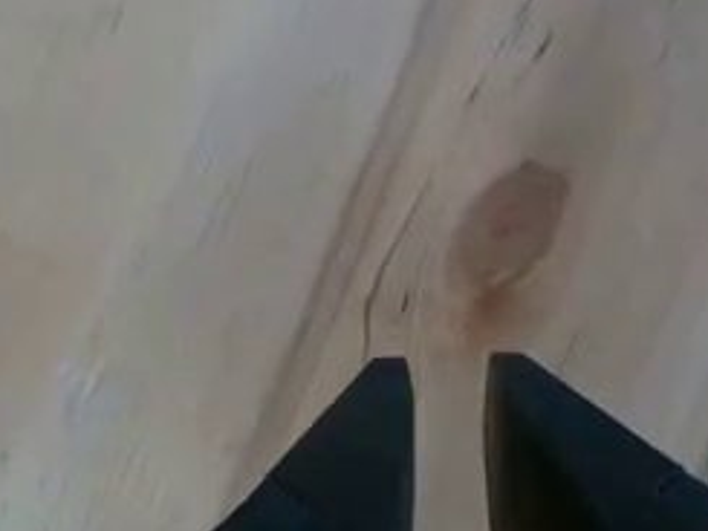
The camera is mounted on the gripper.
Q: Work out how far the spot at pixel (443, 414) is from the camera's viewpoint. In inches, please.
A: 7.0 inches
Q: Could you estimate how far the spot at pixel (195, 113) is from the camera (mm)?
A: 170 millimetres
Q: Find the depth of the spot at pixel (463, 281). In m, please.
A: 0.175 metres
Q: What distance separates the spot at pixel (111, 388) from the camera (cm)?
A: 17.2 centimetres
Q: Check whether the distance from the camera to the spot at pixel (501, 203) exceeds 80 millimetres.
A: yes
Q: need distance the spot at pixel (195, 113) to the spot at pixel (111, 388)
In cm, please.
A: 5.2 centimetres
